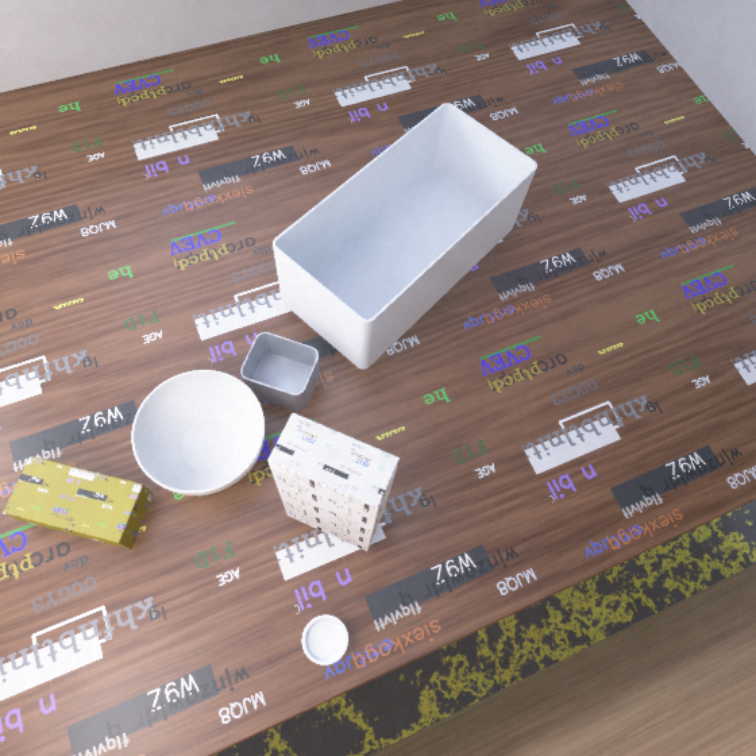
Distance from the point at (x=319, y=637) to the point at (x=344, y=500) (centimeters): 22.8
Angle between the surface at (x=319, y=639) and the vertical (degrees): 90
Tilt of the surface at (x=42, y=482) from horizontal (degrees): 0
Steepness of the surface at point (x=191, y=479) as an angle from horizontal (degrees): 38
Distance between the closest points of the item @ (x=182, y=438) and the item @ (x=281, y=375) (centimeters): 0.7
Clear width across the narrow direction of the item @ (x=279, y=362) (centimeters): 6.4
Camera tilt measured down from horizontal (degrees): 66
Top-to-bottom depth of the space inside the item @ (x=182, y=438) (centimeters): 5.9
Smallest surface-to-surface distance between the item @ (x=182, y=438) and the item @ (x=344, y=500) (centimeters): 5.2
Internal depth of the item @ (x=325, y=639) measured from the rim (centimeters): 0.8
